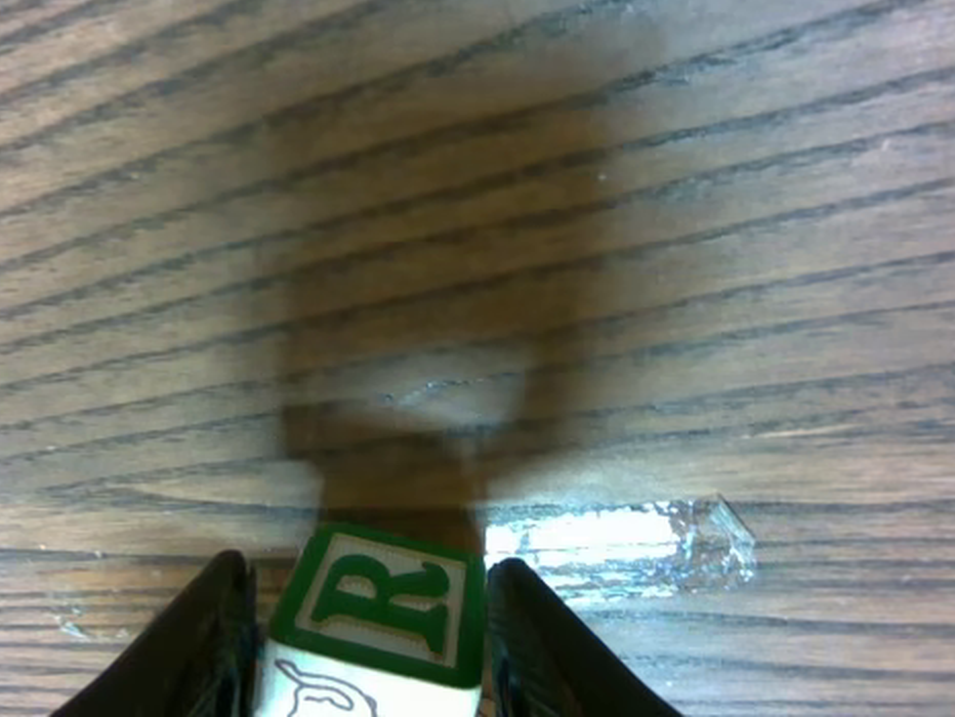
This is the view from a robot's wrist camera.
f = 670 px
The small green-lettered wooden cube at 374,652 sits 0.6 in from the gripper's fingertips.
